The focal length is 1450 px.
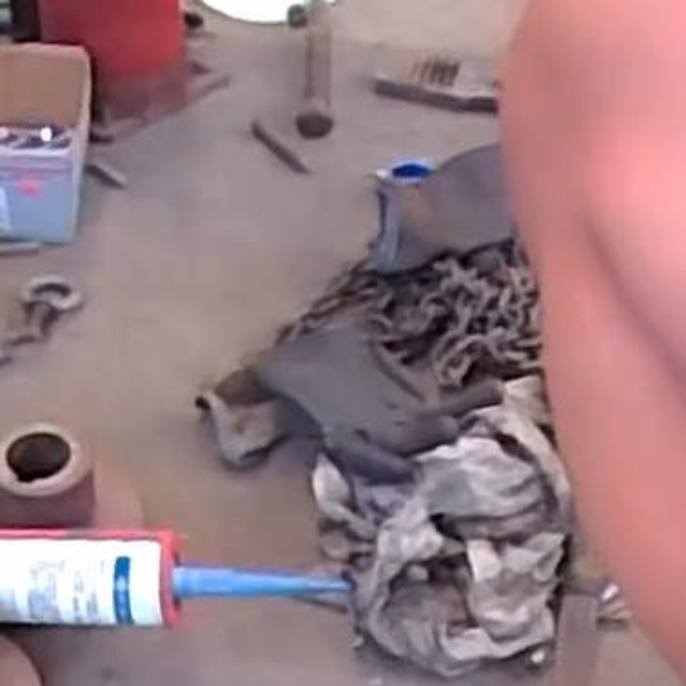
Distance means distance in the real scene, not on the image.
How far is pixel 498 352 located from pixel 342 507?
20.1 cm

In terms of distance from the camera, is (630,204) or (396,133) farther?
(396,133)

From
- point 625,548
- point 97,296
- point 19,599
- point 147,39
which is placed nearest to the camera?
point 625,548

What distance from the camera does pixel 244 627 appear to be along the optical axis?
870 millimetres

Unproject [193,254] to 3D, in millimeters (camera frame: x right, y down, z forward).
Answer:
(-119, -70, 1150)

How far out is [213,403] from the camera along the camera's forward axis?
0.988m

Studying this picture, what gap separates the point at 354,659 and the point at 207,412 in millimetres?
213

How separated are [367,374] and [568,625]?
23.4cm

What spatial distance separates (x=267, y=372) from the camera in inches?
39.52

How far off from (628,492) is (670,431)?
2.6 cm

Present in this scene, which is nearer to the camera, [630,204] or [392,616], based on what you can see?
[630,204]

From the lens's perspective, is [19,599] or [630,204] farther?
[19,599]

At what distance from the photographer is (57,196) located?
1.131 m

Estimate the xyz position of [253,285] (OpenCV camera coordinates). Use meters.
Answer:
(-0.071, -0.045, 1.142)

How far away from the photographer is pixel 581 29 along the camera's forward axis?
445mm

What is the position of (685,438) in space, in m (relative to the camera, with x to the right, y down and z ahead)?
(0.106, 0.030, 0.457)

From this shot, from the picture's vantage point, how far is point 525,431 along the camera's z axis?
911 millimetres

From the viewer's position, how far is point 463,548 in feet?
2.894

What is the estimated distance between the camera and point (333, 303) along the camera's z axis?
110.8 cm

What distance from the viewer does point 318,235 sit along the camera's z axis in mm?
1206

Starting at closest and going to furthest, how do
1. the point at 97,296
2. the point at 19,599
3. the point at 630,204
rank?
the point at 630,204
the point at 19,599
the point at 97,296

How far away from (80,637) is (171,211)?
1.480ft

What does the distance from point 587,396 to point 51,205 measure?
75.1 centimetres
